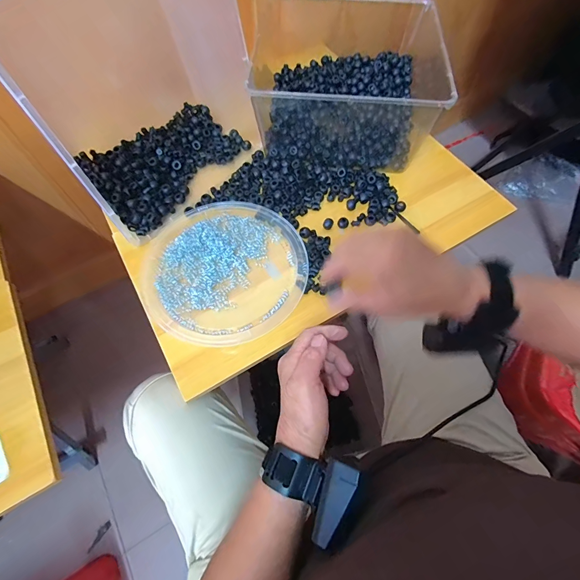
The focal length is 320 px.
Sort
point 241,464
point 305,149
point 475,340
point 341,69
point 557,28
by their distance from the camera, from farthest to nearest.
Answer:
point 557,28 > point 341,69 > point 305,149 > point 241,464 > point 475,340

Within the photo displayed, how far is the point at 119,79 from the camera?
0.52 m

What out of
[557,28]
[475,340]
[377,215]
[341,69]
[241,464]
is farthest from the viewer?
[557,28]

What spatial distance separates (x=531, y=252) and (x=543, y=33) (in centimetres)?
76.6

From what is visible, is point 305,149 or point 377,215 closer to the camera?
point 377,215

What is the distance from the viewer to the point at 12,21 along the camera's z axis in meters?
0.41

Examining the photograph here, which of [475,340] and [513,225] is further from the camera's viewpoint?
[513,225]

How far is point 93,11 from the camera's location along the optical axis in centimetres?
47.0

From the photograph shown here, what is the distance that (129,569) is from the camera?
702 mm

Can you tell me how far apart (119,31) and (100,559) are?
1002 mm

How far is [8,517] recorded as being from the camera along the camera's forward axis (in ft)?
2.48

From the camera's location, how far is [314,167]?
0.56m

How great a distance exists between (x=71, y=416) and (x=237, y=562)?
0.73 meters

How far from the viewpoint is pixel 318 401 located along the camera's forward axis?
11.68 inches

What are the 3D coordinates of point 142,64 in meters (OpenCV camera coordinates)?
(-0.242, -0.370, 0.532)

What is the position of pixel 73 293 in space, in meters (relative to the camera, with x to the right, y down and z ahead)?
(-0.655, 0.012, 0.979)

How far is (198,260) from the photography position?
1.578ft

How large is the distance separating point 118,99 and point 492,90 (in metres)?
1.46

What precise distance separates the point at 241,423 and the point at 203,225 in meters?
0.30

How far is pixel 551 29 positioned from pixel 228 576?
168.9 cm

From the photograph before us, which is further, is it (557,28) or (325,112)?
(557,28)

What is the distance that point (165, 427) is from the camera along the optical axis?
393mm

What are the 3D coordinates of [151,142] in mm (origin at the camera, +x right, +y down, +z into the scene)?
(-238, -254, 558)
